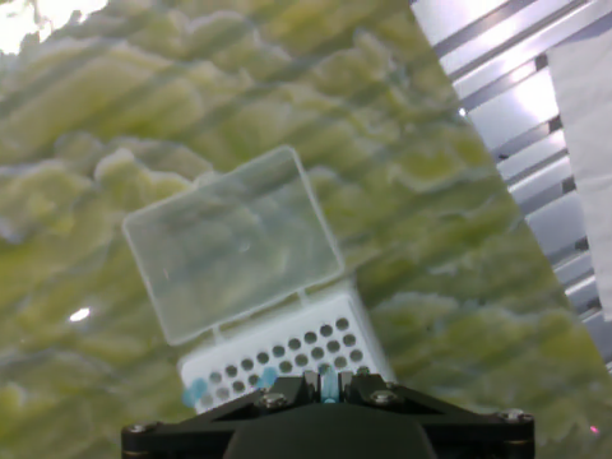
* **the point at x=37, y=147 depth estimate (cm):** 40.7
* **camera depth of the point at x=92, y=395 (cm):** 42.2
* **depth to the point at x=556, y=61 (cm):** 36.3
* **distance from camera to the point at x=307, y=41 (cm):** 37.8
